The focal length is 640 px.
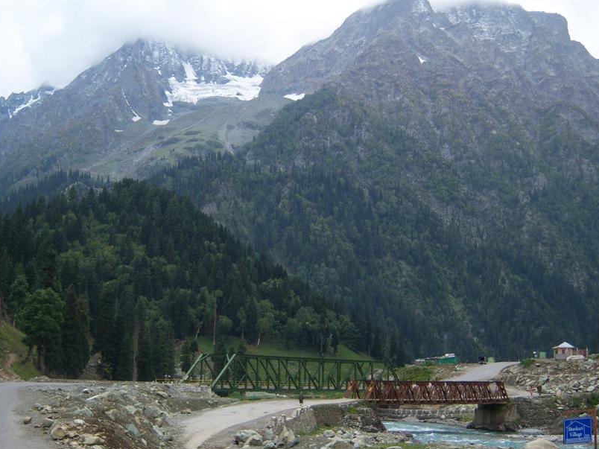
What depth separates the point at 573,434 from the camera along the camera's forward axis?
2653cm

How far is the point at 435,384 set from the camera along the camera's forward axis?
2554 inches

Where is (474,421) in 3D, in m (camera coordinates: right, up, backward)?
(20.06, -22.60, -73.12)

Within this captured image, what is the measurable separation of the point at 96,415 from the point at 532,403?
60.2 metres

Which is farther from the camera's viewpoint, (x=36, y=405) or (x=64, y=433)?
(x=36, y=405)

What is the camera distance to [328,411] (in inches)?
2269

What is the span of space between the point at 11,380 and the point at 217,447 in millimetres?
36678

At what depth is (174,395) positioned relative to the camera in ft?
183

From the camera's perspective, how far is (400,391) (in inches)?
2610

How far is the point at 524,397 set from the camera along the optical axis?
251ft

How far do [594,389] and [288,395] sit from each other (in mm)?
36965

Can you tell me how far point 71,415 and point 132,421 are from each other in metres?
4.84

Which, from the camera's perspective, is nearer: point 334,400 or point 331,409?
point 331,409

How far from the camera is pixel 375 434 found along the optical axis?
4892cm

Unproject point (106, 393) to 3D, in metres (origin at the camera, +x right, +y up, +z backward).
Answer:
(-11.95, -10.51, -39.29)

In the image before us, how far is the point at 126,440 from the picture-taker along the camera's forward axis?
83.7 ft

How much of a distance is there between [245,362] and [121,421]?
1847 inches

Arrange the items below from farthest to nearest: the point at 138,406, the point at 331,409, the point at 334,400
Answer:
the point at 334,400 > the point at 331,409 > the point at 138,406

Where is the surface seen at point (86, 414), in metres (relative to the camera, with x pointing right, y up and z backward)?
(-9.20, -8.22, -27.34)

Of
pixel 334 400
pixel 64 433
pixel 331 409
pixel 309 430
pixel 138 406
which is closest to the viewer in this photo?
pixel 64 433

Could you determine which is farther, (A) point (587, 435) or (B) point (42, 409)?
(B) point (42, 409)

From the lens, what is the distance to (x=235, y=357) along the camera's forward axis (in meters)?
68.2

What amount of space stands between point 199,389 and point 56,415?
36.4 meters
